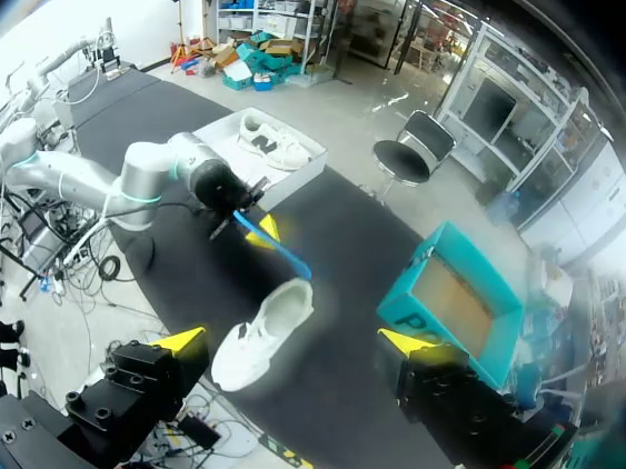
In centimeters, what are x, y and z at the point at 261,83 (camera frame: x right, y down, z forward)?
(-62.3, -198.4, 256.8)

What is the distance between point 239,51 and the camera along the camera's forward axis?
2.462 m

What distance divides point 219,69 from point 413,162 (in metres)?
3.246

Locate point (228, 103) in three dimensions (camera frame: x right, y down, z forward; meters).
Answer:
(-0.974, -1.585, 2.375)

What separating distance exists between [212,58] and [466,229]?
418.6cm

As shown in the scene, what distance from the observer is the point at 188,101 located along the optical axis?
0.946 m

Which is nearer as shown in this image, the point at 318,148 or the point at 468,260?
the point at 468,260

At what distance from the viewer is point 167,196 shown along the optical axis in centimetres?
63.5

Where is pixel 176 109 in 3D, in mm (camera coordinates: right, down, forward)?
(-659, -637, 901)

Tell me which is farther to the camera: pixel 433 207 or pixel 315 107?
pixel 315 107

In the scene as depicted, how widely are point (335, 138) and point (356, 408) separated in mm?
2254

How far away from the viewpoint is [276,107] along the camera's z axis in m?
2.411

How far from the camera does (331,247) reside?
2.098 ft

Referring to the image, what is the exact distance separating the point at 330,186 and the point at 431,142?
898 millimetres

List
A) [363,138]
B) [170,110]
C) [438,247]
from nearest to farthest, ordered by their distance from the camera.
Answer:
[438,247] < [170,110] < [363,138]

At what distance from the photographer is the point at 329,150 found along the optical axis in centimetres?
209.9

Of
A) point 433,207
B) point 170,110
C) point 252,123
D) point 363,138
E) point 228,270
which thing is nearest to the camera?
point 228,270

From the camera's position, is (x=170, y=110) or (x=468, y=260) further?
(x=170, y=110)

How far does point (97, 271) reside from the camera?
1.108 meters

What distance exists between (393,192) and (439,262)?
1363 mm

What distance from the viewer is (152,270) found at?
0.509 m

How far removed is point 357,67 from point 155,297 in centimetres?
501.1

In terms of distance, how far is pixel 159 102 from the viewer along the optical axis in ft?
3.066
